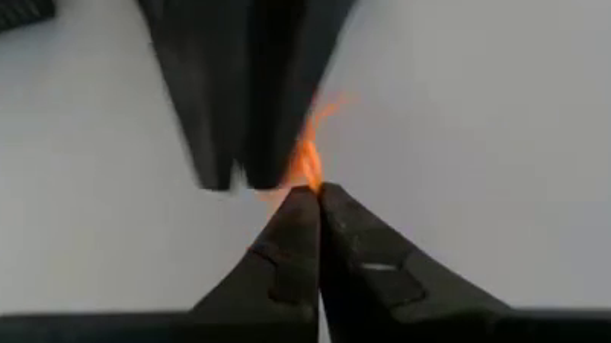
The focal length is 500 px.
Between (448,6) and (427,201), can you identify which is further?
(448,6)

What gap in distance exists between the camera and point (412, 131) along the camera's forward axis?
23.5 cm

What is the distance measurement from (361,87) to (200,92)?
0.533ft

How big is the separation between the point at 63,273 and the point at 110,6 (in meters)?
0.16

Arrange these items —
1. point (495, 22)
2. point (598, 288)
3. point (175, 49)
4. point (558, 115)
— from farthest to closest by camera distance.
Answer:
1. point (495, 22)
2. point (558, 115)
3. point (598, 288)
4. point (175, 49)

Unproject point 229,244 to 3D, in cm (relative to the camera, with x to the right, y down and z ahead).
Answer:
(-3.3, 3.1, 21.3)

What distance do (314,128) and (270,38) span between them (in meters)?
0.14

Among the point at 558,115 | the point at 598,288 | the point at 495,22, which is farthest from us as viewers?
the point at 495,22

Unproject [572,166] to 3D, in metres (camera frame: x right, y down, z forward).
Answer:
(0.115, -0.003, 0.224)

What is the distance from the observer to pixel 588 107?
23.7cm

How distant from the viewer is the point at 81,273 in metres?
0.21

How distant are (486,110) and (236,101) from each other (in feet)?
0.56

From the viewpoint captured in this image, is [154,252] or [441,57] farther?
[441,57]

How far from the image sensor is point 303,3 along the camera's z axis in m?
0.10

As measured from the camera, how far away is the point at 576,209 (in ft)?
0.70

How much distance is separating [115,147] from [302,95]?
6.33 inches

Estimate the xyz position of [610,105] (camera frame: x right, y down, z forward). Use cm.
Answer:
(14.0, -3.1, 23.7)

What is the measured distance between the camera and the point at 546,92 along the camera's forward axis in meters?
0.24

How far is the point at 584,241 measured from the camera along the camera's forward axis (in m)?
0.21

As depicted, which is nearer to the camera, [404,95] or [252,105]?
[252,105]

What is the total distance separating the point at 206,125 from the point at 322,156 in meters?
0.14

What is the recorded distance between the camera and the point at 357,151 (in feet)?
0.76

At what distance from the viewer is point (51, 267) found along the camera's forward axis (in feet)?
0.69
